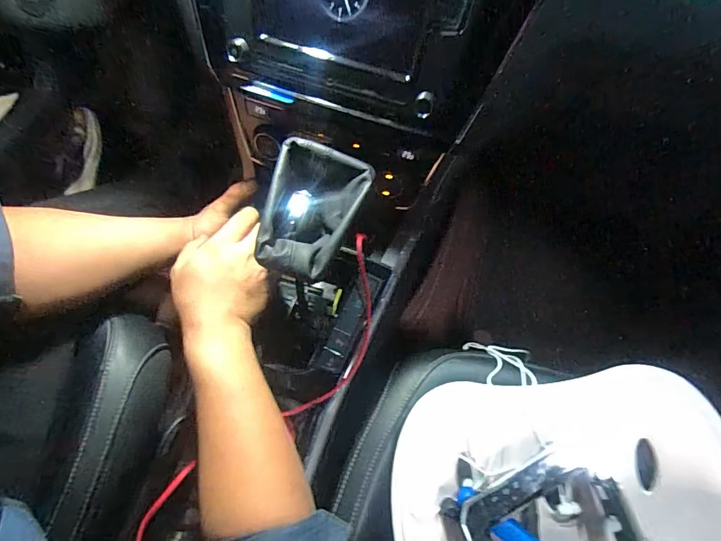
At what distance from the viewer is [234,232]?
44.5cm

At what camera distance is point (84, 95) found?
0.74 m

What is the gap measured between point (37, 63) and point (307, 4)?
1.900ft

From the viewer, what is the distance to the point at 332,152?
405mm

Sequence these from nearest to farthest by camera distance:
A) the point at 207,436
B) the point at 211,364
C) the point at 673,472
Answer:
the point at 207,436 < the point at 211,364 < the point at 673,472

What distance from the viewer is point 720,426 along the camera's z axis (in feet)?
1.37

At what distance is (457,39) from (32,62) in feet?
2.30

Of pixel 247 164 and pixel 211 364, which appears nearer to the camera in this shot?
pixel 211 364

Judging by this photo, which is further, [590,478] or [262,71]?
[590,478]

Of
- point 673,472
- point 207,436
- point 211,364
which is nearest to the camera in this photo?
point 207,436

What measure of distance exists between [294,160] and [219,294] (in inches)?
5.99

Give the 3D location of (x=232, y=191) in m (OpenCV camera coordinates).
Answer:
(-0.157, -0.096, 0.516)

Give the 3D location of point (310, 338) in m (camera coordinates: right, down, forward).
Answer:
(-0.064, 0.086, 0.537)

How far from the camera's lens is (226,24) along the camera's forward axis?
14.75 inches

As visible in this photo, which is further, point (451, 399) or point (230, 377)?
point (451, 399)

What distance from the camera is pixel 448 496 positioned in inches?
17.50

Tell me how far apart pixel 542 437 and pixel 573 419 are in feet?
0.12

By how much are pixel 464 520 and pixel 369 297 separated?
24.8 cm

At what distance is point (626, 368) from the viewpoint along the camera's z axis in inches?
17.30

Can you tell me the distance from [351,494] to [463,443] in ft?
0.42

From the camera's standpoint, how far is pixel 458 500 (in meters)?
0.43

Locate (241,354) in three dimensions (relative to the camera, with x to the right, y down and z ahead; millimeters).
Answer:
(-115, 81, 409)

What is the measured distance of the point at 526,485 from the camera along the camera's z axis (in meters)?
0.42
